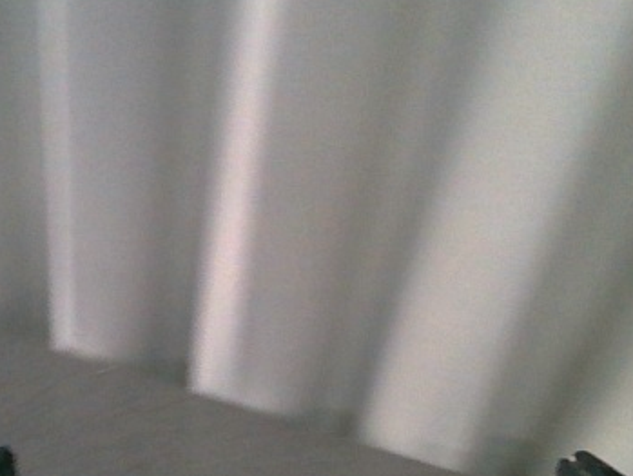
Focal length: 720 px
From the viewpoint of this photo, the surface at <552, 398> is 632 millimeters away.
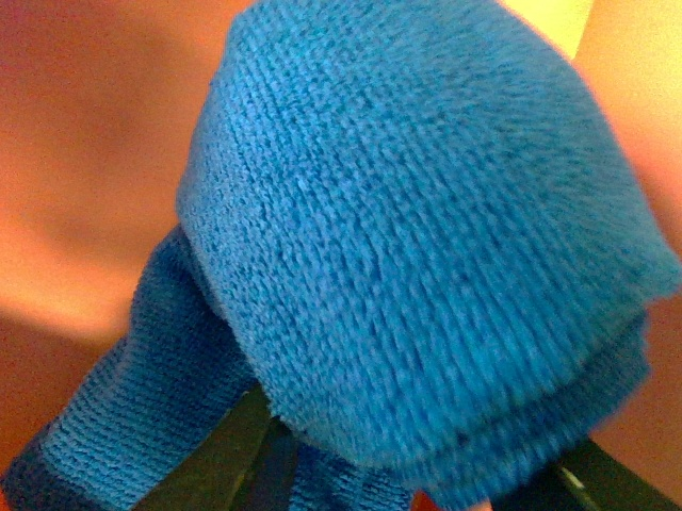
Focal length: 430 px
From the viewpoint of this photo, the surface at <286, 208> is 68 millimeters away.
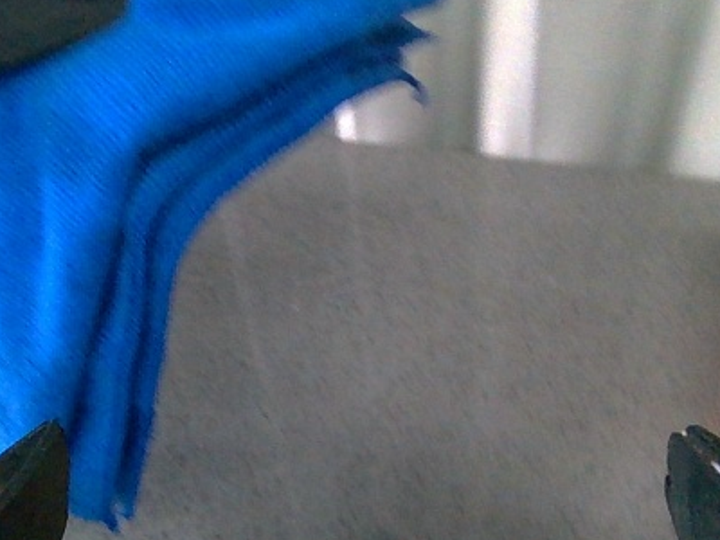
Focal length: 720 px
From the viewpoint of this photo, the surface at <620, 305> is 564 millimeters away.
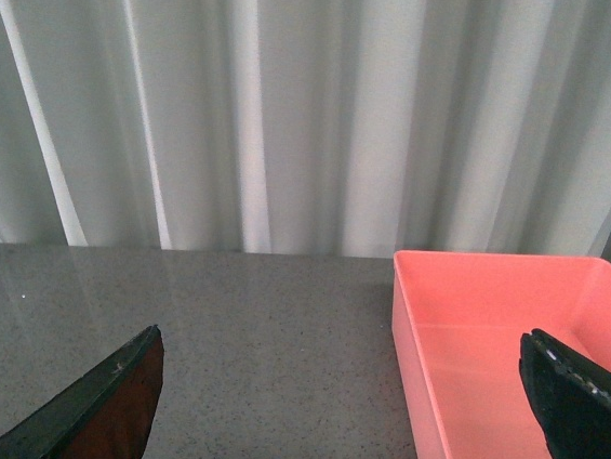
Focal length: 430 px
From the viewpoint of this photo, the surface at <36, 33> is 565 millimeters away.
